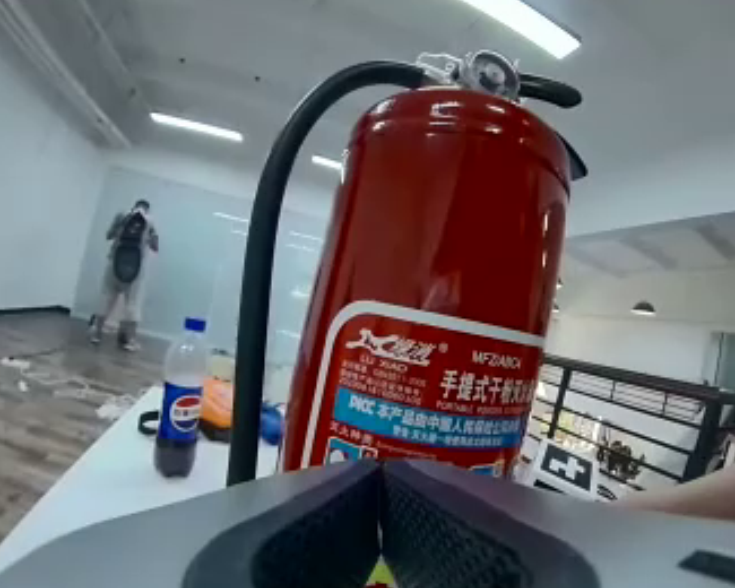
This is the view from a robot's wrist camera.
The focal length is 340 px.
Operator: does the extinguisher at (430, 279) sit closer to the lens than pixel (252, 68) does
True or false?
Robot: true
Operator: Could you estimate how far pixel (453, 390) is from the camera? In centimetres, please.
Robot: Pixel (453, 390) sits about 12.2 centimetres away.
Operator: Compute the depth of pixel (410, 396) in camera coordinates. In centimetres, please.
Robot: Looks like 12.3 centimetres.
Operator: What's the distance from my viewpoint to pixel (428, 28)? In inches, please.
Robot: Around 108.7 inches.
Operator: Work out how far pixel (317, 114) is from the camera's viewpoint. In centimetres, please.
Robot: It's roughly 16.9 centimetres from the lens.
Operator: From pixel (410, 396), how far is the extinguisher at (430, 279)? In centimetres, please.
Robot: About 4.5 centimetres, straight-line.
